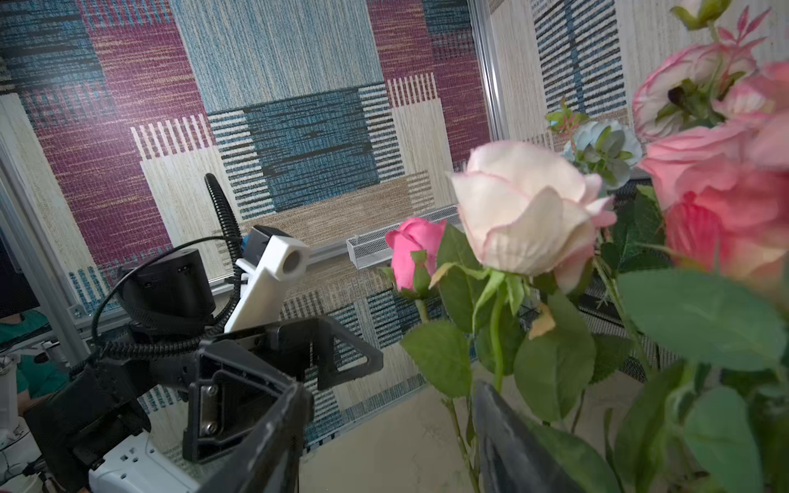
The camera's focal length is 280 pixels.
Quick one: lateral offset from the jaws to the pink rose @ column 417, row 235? 2 centimetres right.
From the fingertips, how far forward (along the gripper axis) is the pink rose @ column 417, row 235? 13 centimetres.
